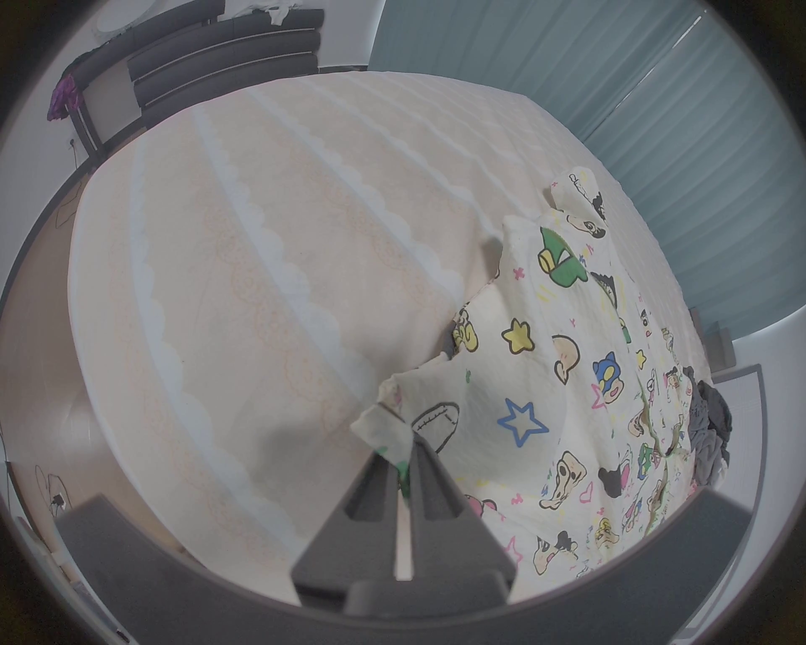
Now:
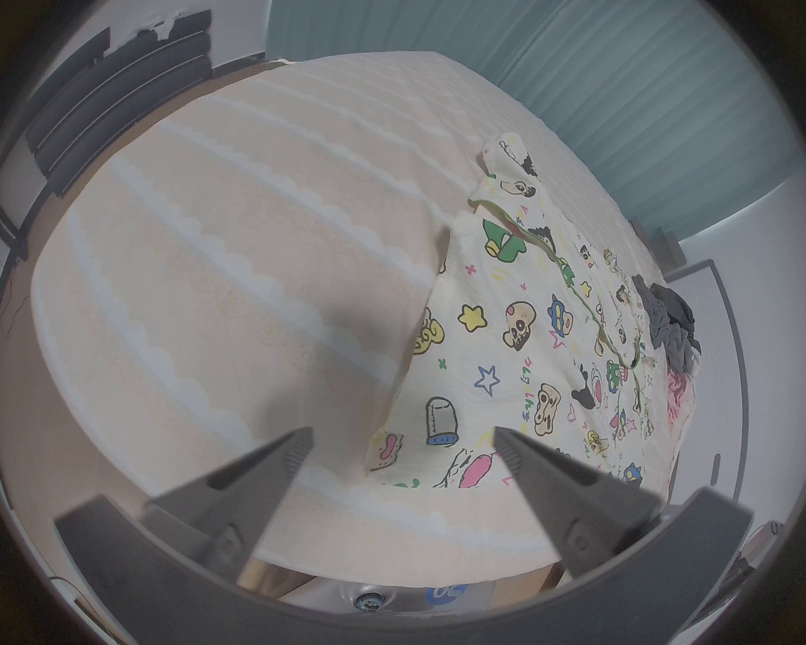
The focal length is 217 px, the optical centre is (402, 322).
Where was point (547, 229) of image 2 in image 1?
[611, 279]
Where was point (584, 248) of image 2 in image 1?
[644, 314]
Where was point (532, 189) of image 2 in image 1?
[601, 230]
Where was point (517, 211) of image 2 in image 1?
[581, 249]
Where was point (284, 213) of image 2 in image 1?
[319, 181]
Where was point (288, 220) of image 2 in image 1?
[319, 189]
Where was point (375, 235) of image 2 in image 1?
[407, 226]
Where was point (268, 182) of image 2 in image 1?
[316, 153]
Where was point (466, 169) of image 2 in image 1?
[531, 197]
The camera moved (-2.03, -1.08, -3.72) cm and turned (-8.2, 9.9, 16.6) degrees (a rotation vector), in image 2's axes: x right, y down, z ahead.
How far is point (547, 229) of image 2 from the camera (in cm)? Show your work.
In image 1: (611, 279)
Lens distortion: too large to triangulate
Depth ≈ 22.6 cm
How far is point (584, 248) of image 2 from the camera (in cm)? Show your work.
In image 1: (644, 314)
Lens distortion: too large to triangulate
Depth ≈ 31.6 cm
